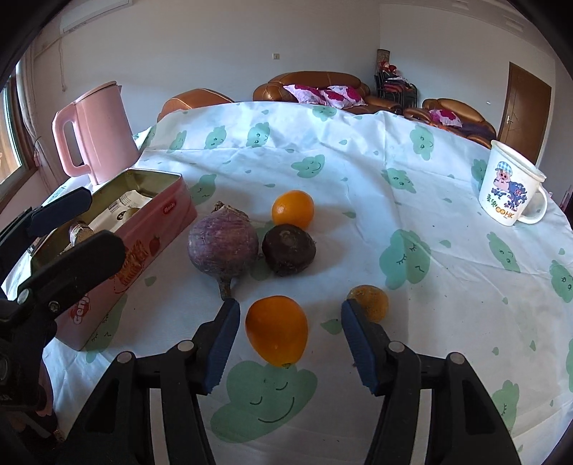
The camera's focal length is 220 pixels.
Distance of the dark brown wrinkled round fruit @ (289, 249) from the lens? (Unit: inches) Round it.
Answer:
Approximately 6 inches
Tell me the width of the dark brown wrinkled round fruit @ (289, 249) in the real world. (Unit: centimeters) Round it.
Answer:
Approximately 4 centimeters
